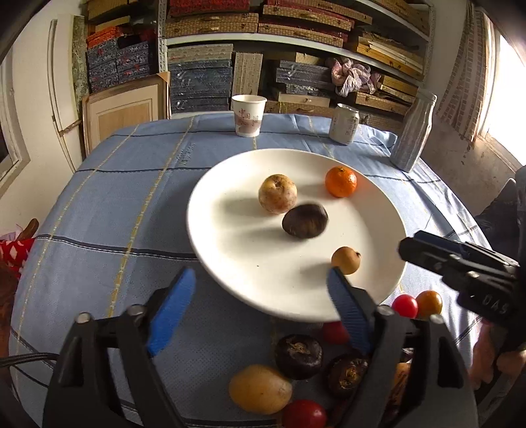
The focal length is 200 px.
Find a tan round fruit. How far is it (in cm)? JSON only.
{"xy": [278, 192], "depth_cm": 21.9}
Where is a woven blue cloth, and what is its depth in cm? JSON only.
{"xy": [112, 241], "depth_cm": 19.8}
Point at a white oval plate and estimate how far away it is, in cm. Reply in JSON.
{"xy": [273, 271], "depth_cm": 18.6}
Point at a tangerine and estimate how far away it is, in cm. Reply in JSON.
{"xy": [340, 178], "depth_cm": 25.3}
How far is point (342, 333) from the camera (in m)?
0.132
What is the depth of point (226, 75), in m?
0.989
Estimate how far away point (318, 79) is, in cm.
103.3
